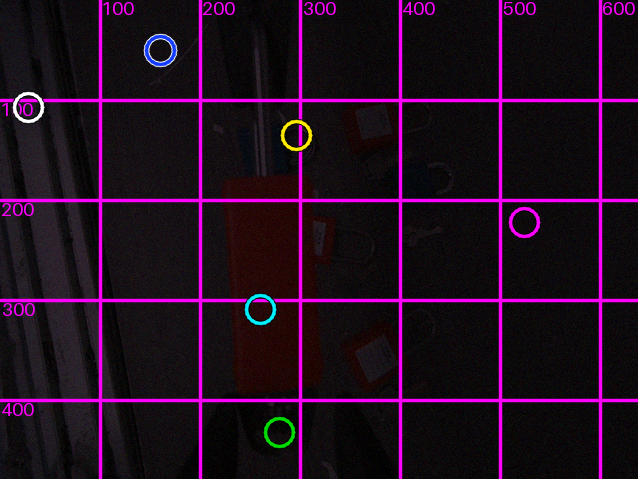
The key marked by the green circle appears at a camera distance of 84 mm.
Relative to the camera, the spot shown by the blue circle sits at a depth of 281 mm.
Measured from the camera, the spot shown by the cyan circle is 70 mm away.
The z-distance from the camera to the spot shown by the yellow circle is 302 mm.
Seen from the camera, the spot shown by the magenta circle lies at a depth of 343 mm.
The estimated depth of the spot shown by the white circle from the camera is 254 mm.
